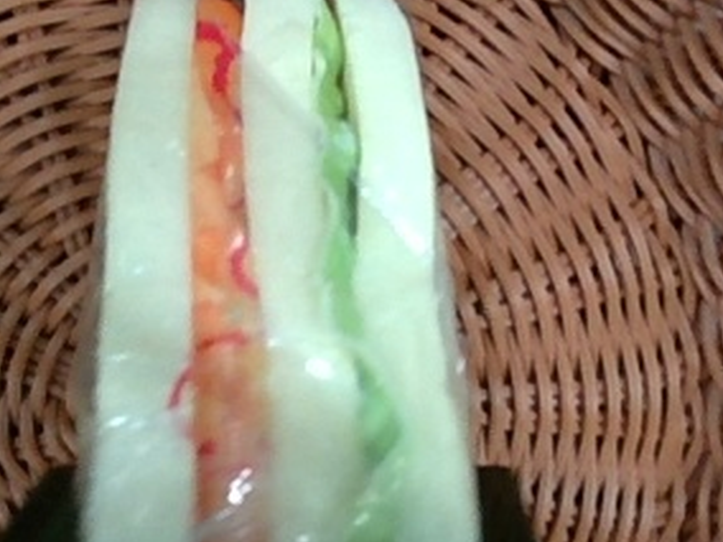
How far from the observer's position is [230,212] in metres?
0.142

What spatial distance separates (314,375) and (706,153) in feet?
0.317

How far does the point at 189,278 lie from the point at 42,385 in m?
0.085

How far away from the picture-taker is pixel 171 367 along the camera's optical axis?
133mm

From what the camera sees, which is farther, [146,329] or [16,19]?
[16,19]

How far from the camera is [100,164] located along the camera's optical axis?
0.196m

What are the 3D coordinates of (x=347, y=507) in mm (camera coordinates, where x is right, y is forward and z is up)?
(-2, 131, -31)

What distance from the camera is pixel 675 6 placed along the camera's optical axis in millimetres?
171

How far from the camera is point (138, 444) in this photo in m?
0.130

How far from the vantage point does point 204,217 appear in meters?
0.141

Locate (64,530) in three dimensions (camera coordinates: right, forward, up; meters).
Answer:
(-0.042, 0.143, -0.037)

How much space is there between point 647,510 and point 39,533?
126 mm

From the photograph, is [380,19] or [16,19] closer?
[380,19]

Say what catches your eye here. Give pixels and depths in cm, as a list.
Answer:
- triangular pale-bread sandwich (271, 426): 13.2 cm

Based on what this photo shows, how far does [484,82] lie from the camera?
0.192 meters

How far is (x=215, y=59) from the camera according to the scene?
15.4 centimetres

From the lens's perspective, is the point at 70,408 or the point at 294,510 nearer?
the point at 294,510

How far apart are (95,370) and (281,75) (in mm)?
54
